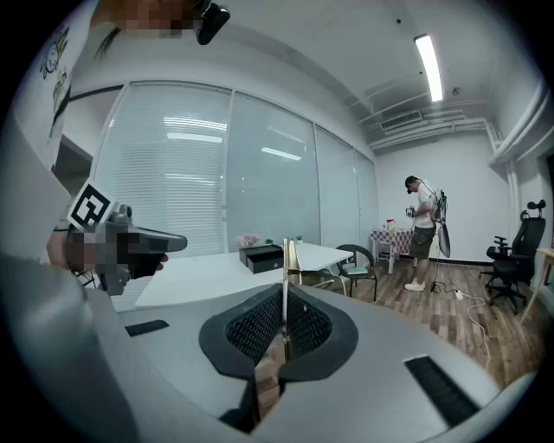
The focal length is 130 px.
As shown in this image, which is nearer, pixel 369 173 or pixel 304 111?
pixel 304 111

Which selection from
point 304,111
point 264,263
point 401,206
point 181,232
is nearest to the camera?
point 264,263

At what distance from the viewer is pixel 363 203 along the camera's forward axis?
2340 millimetres

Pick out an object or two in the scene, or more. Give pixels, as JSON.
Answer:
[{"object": "thin flat strip", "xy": [285, 268]}]

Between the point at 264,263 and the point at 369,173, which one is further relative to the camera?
the point at 369,173

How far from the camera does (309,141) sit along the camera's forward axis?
1522 mm

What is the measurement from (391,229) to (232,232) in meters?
2.813

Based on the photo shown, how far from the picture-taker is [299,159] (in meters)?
1.420

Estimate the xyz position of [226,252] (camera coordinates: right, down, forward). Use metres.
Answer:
(-0.431, 0.253, 0.967)

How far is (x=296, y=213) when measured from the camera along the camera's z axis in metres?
1.370

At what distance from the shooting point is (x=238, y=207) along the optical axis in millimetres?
1039

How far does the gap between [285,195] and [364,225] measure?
6.426 feet

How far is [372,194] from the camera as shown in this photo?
266.4cm

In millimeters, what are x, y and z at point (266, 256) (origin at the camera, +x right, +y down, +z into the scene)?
(-90, 220, 767)

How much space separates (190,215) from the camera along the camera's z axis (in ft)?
2.770

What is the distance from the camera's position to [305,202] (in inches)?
56.75

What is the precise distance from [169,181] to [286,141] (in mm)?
1204

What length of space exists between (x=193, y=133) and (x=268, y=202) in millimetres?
884
